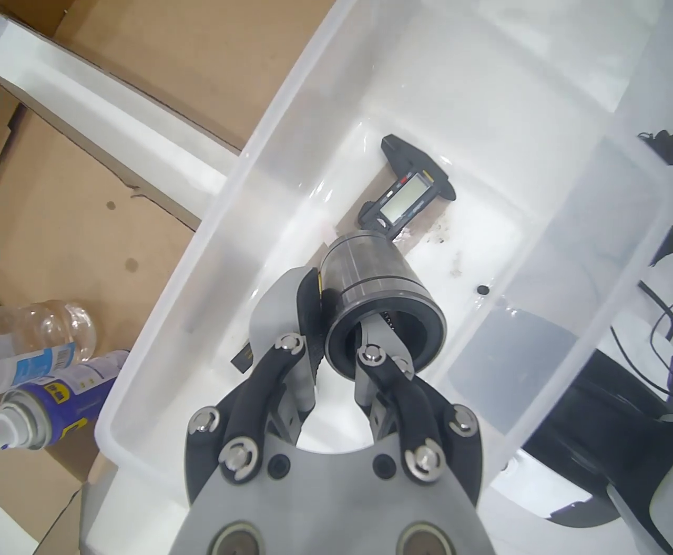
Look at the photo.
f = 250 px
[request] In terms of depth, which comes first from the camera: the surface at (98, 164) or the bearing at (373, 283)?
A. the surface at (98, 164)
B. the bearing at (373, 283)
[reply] B.
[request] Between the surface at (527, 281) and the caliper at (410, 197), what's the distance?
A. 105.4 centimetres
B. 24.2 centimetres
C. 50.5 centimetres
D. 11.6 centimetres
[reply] D.
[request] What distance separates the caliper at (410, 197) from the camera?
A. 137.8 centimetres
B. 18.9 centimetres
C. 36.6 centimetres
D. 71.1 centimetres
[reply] B.
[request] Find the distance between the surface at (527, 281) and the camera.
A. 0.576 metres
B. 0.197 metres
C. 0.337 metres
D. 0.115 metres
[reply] B.
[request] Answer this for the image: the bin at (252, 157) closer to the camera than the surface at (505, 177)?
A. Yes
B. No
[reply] A.
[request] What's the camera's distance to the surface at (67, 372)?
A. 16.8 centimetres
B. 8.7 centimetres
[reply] A.
